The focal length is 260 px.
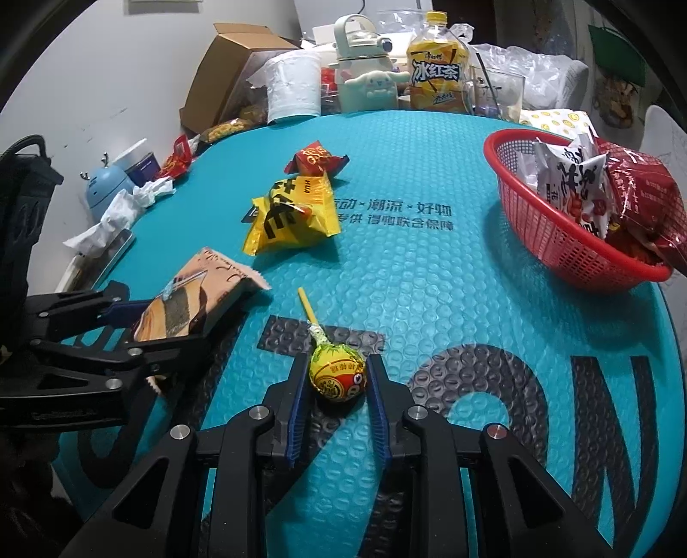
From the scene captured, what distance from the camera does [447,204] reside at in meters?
0.197

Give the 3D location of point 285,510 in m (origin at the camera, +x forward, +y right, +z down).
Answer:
(0.090, -0.024, 0.100)

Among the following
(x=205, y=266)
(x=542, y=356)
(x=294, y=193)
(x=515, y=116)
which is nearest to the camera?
(x=542, y=356)

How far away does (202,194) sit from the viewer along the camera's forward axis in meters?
0.287

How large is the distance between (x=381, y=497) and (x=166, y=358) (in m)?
0.121

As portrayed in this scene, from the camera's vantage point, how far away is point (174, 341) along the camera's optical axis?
120 millimetres

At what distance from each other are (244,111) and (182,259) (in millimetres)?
425

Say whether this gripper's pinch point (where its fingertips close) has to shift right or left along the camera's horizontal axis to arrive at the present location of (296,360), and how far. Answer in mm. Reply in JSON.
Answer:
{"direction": "left", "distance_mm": 19}

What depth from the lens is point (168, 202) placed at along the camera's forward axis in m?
0.303

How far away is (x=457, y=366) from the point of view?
12.0 centimetres

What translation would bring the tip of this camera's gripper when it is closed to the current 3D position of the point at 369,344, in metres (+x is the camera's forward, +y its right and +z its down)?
(0.008, 0.015, -0.010)

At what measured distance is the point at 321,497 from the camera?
9.3 cm

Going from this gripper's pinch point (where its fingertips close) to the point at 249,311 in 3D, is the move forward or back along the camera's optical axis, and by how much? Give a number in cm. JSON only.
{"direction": "forward", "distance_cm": 3.5}

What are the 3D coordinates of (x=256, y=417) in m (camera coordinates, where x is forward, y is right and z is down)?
(0.074, -0.025, 0.039)

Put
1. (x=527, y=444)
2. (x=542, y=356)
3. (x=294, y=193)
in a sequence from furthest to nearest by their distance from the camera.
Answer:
(x=294, y=193)
(x=542, y=356)
(x=527, y=444)

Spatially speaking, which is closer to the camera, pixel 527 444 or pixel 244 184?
pixel 527 444

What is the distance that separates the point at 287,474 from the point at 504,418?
0.352 feet

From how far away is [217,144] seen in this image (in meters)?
0.405

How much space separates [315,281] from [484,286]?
107 millimetres

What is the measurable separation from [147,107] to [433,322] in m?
0.615

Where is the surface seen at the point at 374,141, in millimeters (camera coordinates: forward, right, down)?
(275, 43, -180)

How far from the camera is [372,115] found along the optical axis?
310 mm

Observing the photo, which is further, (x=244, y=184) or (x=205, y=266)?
(x=244, y=184)

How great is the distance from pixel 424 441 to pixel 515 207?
5.76 inches

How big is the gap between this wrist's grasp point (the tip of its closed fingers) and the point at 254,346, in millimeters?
53

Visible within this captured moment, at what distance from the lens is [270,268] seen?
18.4 cm

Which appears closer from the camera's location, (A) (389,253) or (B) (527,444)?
(B) (527,444)
